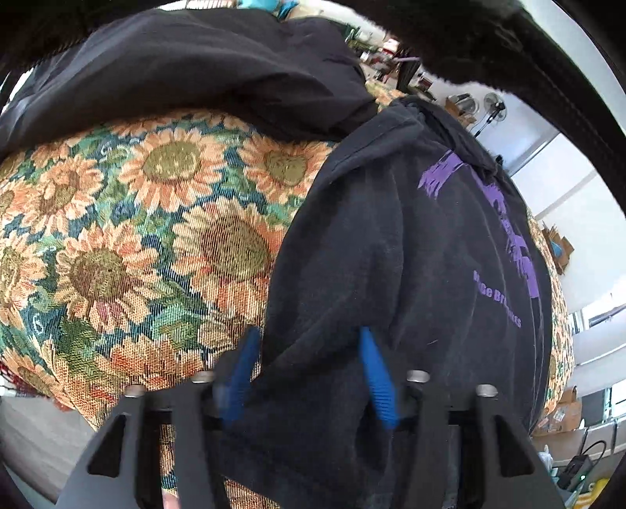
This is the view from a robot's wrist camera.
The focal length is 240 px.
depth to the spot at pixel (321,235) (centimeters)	13.0
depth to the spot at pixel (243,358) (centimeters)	8.7
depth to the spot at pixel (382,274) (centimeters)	11.8
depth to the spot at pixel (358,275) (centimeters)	11.6
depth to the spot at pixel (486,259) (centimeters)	15.9
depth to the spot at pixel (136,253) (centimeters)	10.0
